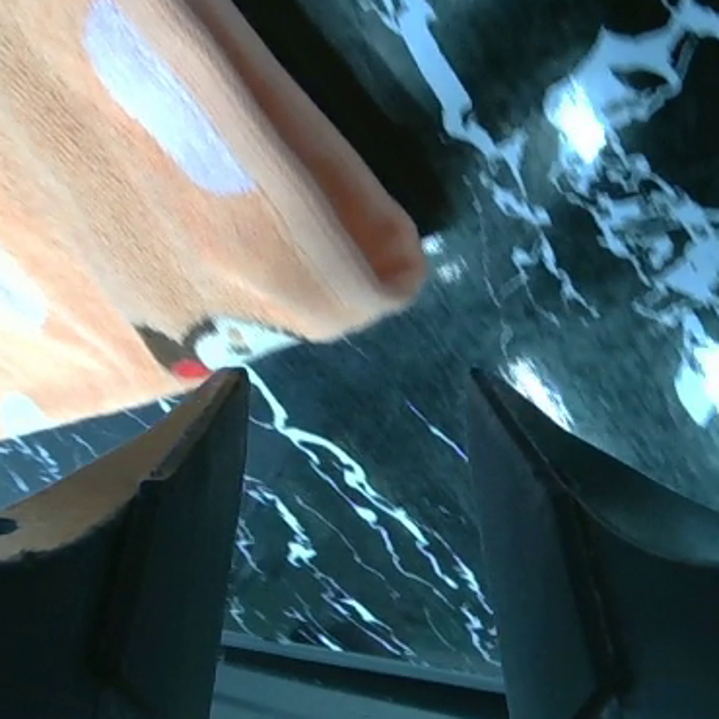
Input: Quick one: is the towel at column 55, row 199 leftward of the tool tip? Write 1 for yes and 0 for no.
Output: 1
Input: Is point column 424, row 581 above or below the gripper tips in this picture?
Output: below
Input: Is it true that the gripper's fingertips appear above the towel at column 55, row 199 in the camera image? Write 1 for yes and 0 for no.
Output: 0
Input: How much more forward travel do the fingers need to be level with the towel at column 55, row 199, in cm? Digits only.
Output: 5.4
